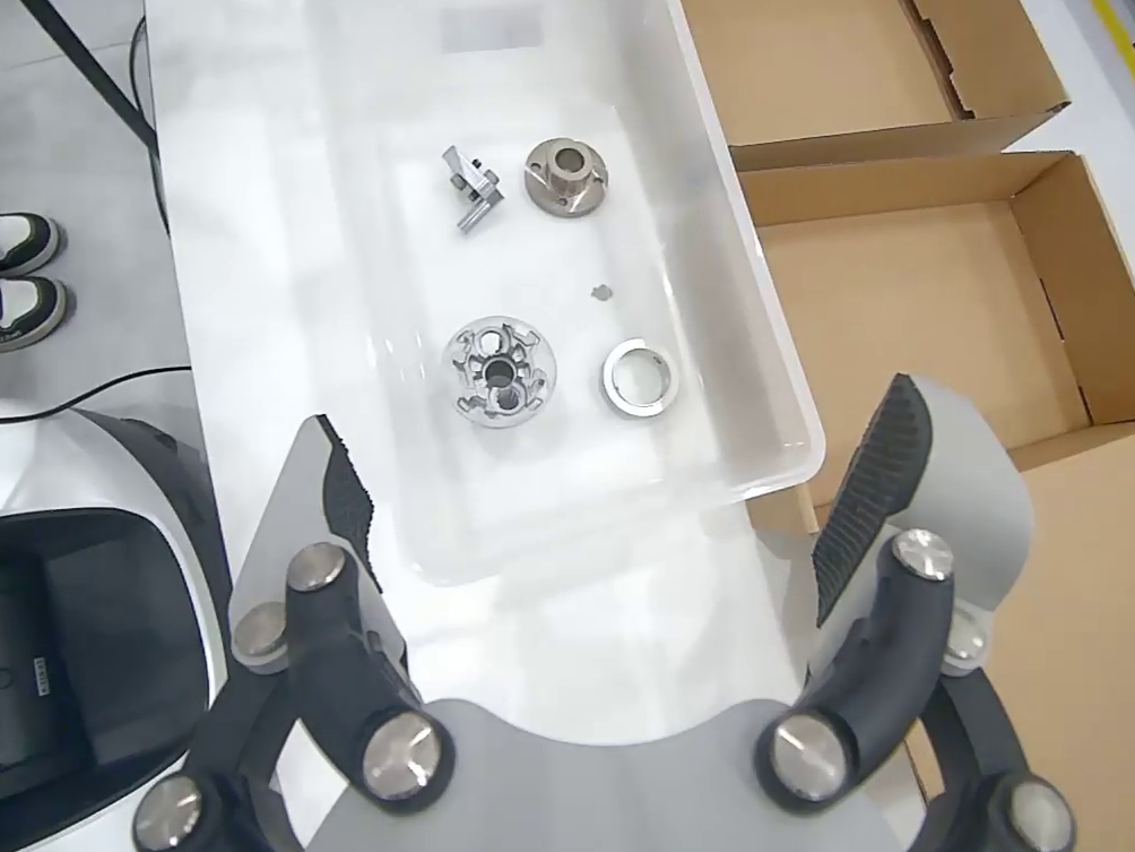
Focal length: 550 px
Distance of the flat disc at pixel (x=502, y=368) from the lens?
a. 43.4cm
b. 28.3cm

b

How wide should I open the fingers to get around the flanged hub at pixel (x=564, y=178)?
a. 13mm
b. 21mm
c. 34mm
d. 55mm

d

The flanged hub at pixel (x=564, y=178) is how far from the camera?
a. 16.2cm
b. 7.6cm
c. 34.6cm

c

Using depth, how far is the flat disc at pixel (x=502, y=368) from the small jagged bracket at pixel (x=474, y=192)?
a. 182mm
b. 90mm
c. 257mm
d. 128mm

d

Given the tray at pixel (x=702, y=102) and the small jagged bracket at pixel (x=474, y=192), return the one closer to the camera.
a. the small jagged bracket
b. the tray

b

